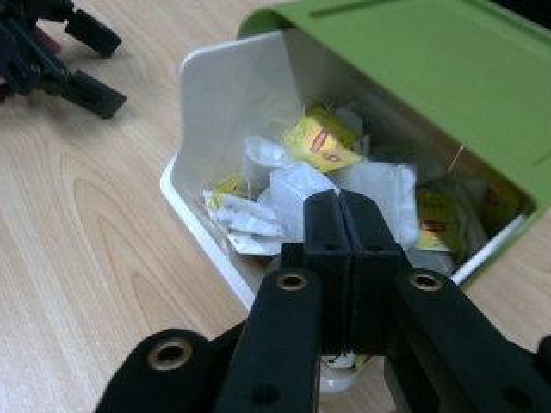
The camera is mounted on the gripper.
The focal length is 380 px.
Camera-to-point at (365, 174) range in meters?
0.176 meters
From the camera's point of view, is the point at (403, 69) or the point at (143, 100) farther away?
the point at (143, 100)
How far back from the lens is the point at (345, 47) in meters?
0.151 meters
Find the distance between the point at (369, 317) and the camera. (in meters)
0.081 meters
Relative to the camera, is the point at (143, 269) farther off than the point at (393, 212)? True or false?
true
